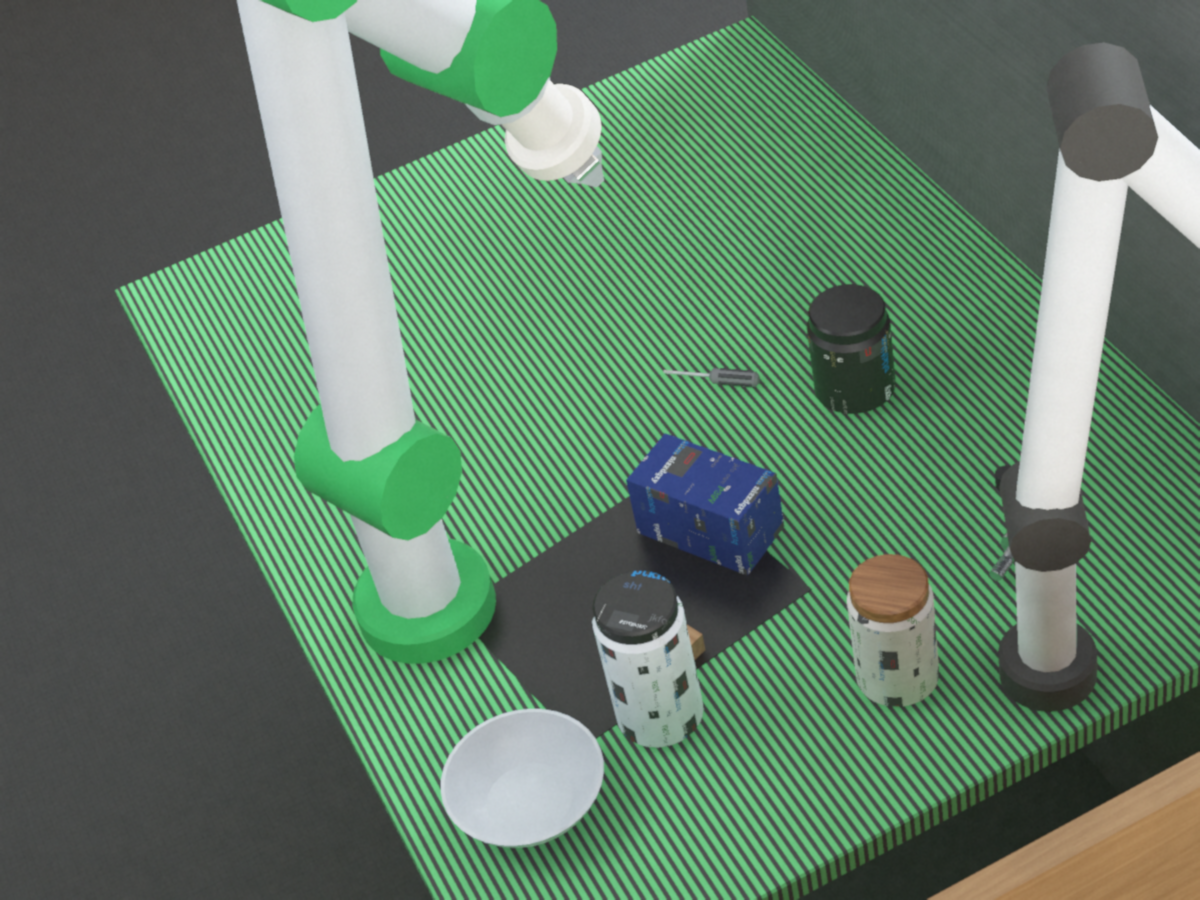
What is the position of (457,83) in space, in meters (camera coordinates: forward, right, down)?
(1.622, -0.110, -0.282)

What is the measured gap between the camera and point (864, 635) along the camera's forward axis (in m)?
1.688

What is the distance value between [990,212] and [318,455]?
30.32 inches

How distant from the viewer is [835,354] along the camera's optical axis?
6.345ft

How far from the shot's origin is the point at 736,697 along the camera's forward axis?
178.0 cm

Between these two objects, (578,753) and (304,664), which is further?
(304,664)

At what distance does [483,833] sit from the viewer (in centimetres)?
170.3

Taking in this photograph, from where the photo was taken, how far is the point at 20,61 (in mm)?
4010

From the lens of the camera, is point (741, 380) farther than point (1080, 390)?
Yes

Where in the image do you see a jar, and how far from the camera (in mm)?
(647, 658), 1666 mm

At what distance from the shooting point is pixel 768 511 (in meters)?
1.865

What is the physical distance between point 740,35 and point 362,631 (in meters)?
0.947

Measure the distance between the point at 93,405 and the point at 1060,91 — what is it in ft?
7.299

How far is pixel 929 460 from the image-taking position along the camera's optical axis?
1.935 m

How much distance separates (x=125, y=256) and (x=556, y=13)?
0.907 metres

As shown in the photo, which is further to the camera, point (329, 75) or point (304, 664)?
point (304, 664)

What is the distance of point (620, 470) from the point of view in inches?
78.36

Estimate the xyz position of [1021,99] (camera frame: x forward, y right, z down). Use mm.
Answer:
(1956, 391, -325)
